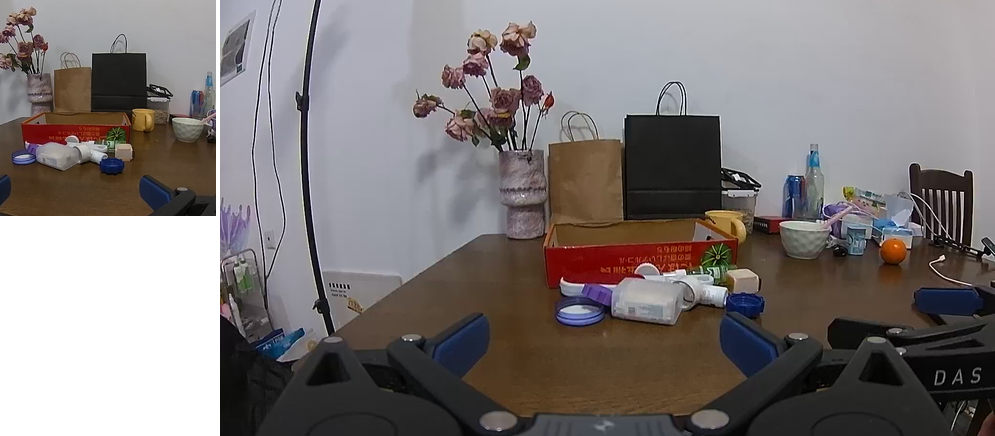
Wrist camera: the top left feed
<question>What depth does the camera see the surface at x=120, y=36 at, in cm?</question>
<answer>About 98.2cm from the camera.</answer>
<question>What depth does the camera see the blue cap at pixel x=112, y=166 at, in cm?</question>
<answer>About 41.0cm from the camera.</answer>
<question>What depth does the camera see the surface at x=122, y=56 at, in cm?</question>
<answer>About 88.9cm from the camera.</answer>
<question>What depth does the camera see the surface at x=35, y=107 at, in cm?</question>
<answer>About 97.3cm from the camera.</answer>
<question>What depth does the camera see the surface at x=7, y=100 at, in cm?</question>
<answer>About 111.0cm from the camera.</answer>
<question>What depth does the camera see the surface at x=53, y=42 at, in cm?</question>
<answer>About 102.6cm from the camera.</answer>
